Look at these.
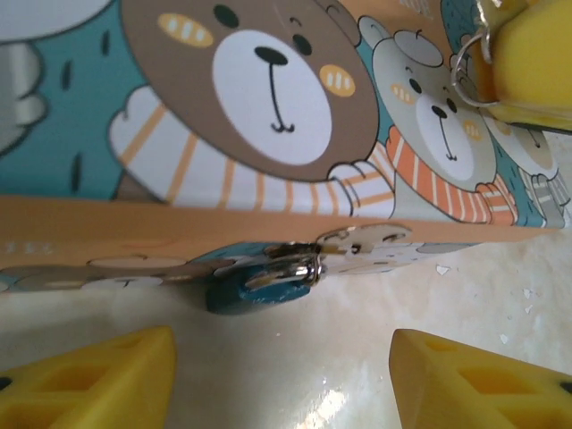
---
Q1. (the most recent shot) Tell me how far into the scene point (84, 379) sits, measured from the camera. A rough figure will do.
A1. Approximately 3 inches.

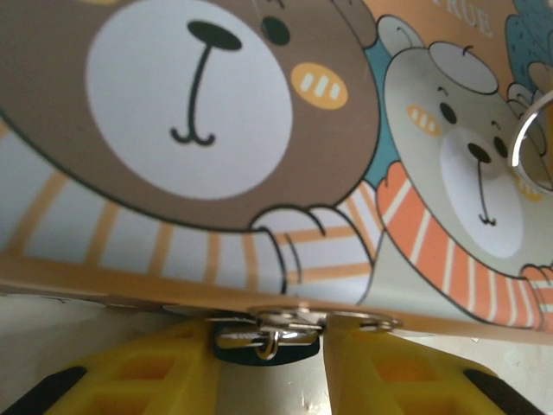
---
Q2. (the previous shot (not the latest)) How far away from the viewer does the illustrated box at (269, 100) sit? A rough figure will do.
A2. Roughly 2 inches from the viewpoint.

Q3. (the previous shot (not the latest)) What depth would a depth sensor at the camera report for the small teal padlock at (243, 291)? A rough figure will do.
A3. 4 inches.

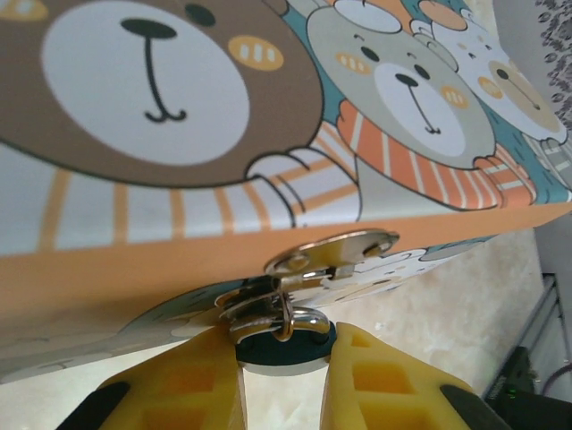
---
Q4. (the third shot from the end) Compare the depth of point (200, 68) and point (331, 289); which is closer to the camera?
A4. Point (200, 68) is closest.

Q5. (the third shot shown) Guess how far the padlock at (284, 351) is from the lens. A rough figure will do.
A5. The padlock at (284, 351) sits about 3 inches away.

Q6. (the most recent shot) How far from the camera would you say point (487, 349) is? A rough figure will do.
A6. It's about 15 inches away.

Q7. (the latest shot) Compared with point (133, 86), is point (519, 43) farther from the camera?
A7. yes

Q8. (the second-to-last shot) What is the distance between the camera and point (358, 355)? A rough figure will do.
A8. Around 3 inches.

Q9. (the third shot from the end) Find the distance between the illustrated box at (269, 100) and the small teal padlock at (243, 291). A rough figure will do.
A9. ~2 inches

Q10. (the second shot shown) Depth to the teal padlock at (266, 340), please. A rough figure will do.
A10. It's 3 inches away.

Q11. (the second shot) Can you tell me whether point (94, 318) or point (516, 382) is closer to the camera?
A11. Point (94, 318).

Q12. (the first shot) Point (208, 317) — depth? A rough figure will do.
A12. Close to 4 inches.

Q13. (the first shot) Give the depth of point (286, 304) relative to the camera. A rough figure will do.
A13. Close to 5 inches.

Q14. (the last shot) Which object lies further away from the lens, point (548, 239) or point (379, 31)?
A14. Point (548, 239), I'd say.

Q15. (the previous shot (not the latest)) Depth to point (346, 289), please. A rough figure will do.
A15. Close to 2 inches.

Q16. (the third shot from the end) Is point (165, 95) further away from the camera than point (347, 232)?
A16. no

